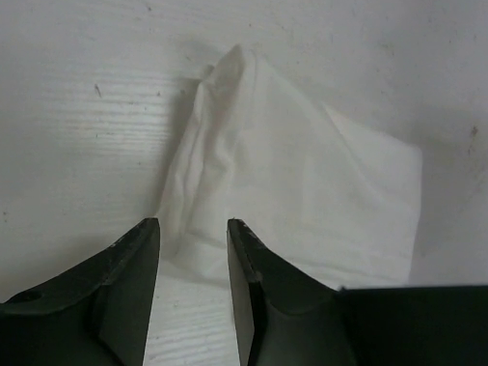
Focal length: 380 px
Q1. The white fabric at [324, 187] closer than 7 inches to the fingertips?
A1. yes

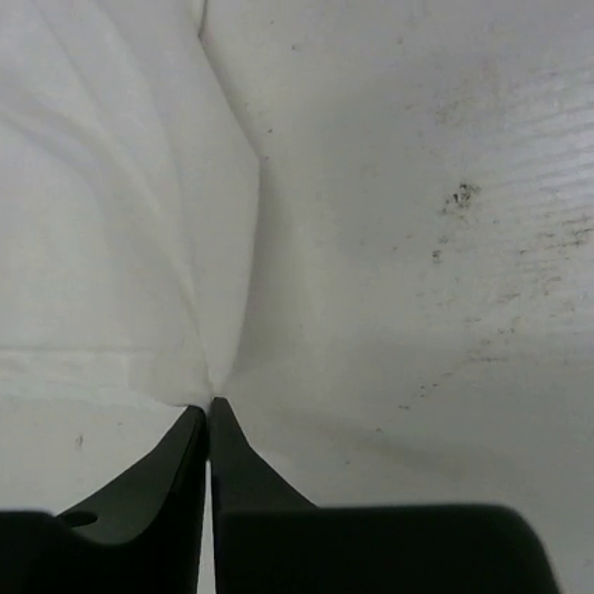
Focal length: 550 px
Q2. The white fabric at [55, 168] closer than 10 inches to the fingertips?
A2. yes

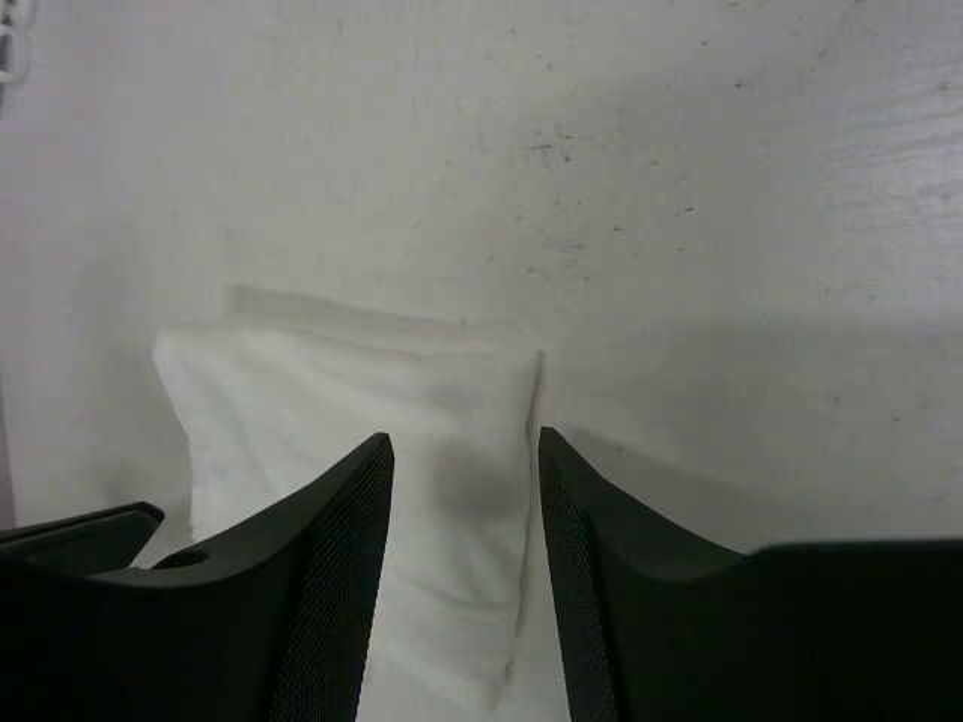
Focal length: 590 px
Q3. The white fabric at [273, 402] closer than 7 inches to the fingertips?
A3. yes

